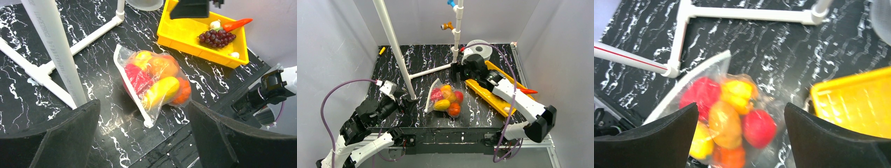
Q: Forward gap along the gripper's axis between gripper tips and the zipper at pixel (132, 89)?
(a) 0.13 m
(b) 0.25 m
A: (a) 0.13 m
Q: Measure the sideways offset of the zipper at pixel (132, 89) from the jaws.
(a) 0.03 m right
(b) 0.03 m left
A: (b) 0.03 m left
